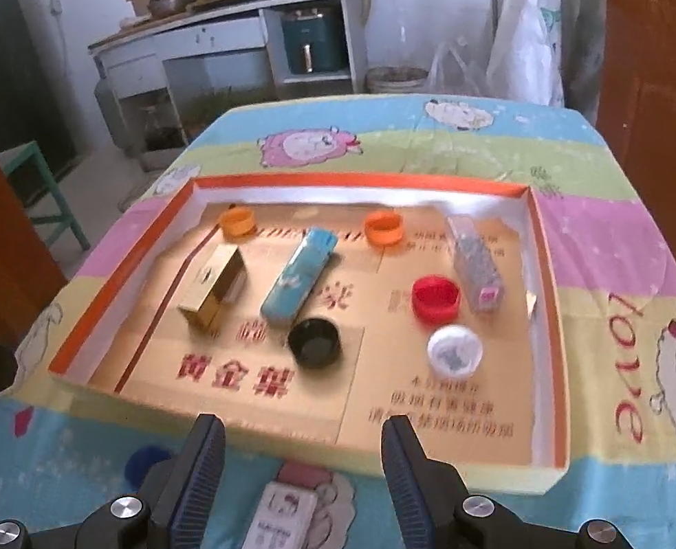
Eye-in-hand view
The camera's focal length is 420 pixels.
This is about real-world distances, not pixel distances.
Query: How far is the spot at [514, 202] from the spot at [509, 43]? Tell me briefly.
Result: It's about 121.8 cm.
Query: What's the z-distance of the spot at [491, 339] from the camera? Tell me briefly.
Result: About 24.0 cm from the camera.
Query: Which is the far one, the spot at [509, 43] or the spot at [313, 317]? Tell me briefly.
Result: It would be the spot at [509, 43].
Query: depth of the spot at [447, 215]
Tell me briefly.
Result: It's about 33.7 cm away.
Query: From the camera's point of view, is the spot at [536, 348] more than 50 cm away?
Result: No.
